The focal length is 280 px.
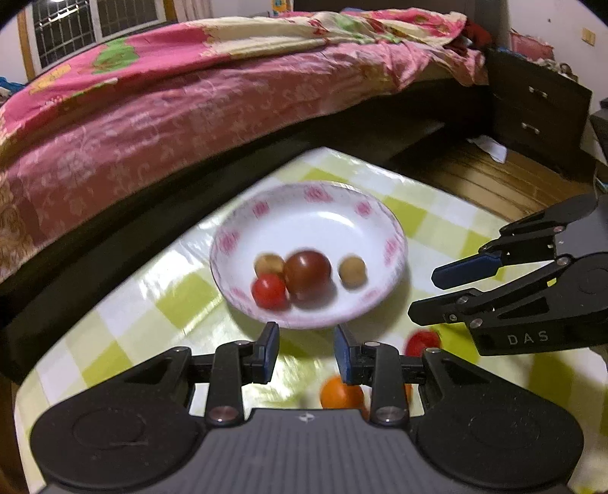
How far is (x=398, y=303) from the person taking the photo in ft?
0.803

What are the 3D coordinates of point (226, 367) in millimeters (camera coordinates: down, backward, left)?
(35, -88, 27)

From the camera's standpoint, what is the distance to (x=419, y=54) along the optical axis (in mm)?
496

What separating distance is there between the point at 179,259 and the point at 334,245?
16.9 cm

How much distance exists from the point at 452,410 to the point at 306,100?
0.423 metres

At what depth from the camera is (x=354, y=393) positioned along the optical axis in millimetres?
174

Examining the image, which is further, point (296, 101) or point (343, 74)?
point (343, 74)

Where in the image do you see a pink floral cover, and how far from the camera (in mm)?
(190, 95), 269 mm

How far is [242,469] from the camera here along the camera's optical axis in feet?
0.131

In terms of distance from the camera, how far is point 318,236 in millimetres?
295

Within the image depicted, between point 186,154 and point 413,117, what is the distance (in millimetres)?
586

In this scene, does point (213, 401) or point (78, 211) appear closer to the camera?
point (213, 401)

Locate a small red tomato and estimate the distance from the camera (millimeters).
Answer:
[269, 290], 226 millimeters

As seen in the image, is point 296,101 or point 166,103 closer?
point 166,103

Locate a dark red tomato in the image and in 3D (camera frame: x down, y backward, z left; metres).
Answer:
[306,270], at (0.006, -0.226, -0.001)

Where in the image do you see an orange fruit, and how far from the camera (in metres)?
(340, 393), 0.173 metres

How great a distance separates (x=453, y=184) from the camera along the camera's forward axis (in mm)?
839

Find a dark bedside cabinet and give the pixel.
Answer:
[539,106]

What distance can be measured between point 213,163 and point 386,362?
0.313 metres

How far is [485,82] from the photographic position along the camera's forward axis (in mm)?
892

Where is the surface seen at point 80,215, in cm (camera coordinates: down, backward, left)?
(-5.1, -22.7, 23.9)

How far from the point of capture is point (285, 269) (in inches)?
9.14
